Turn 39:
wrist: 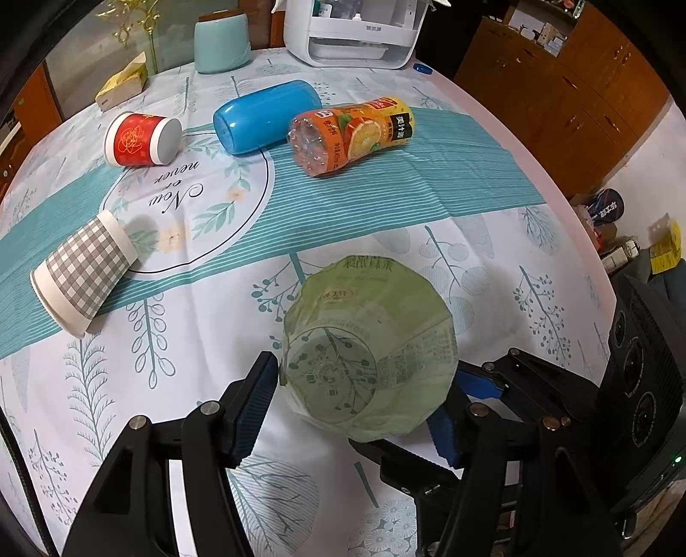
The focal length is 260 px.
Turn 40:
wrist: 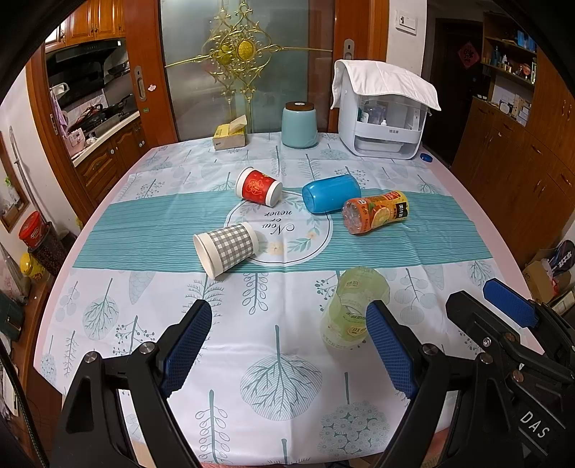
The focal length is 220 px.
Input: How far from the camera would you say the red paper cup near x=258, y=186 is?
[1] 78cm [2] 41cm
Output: 2
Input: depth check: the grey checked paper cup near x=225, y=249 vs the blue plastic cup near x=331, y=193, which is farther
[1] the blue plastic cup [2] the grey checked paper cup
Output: 1
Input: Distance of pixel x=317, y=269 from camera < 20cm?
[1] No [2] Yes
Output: 1
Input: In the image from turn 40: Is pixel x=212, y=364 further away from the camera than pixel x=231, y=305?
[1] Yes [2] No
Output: 2
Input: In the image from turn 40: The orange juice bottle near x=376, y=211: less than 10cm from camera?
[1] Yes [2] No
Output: 2
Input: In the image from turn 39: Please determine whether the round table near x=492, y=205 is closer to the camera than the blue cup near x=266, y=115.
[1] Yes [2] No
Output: 2
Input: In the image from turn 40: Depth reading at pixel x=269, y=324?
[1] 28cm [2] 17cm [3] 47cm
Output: 1
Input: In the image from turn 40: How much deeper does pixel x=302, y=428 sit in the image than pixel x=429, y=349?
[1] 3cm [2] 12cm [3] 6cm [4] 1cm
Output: 2
